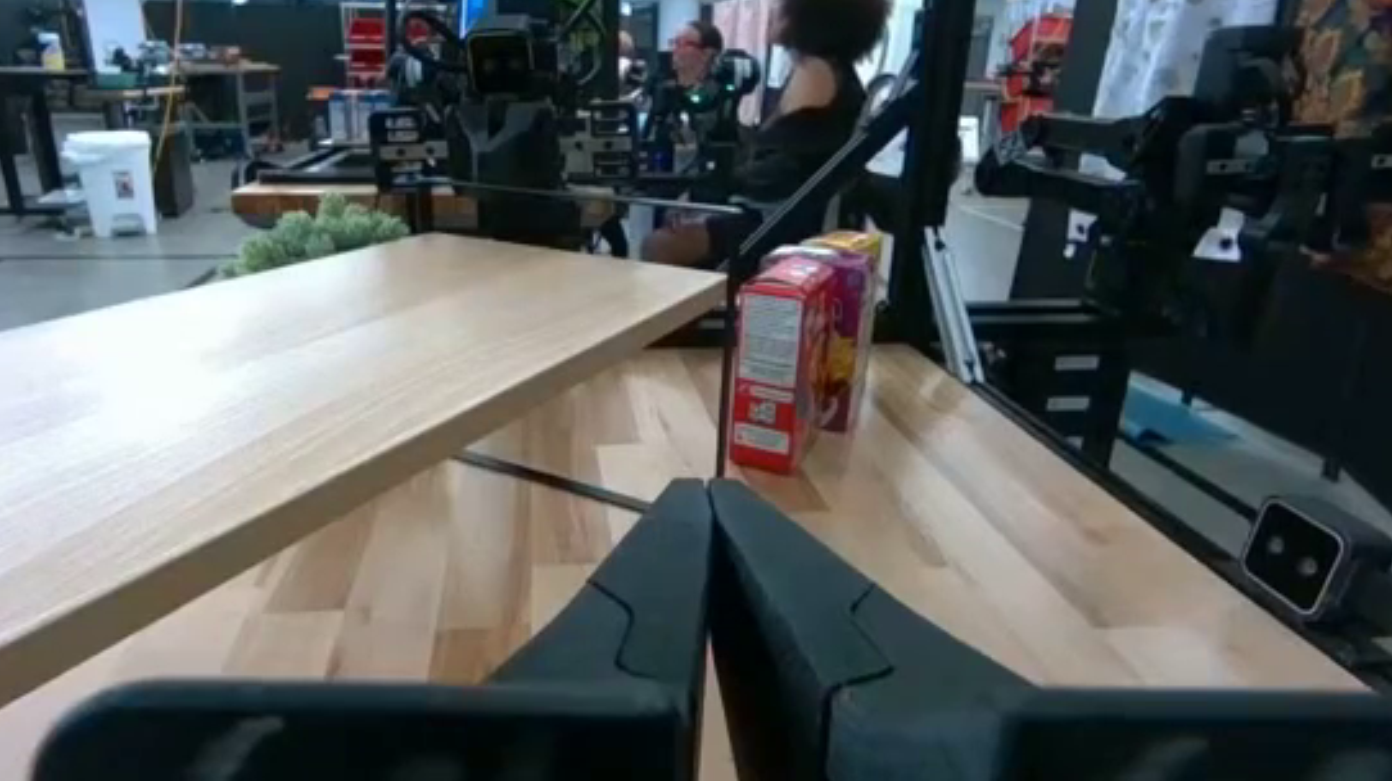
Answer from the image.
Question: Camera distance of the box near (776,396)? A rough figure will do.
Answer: Roughly 21 in from the viewpoint.

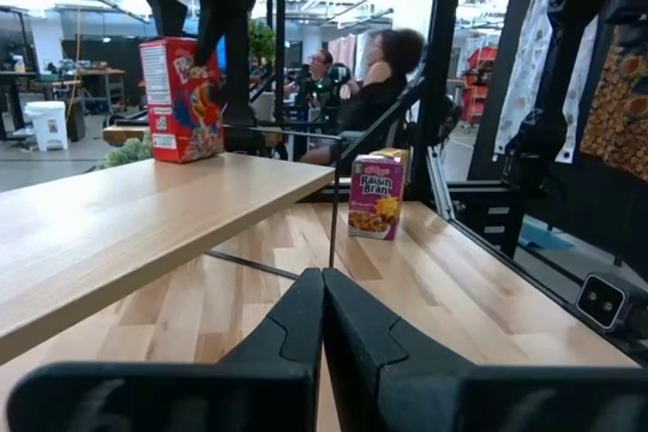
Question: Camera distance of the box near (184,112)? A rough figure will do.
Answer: Roughly 16 in from the viewpoint.

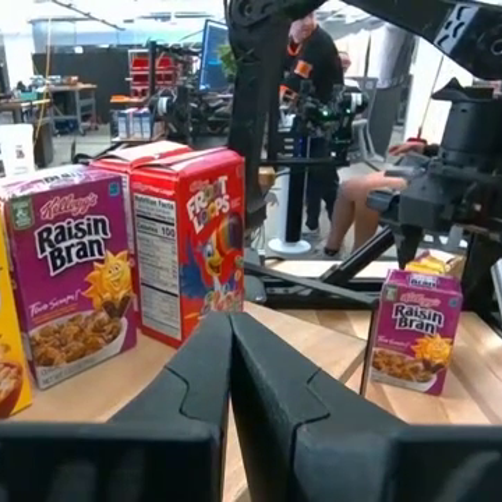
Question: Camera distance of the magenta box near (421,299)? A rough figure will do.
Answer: Roughly 18 in from the viewpoint.

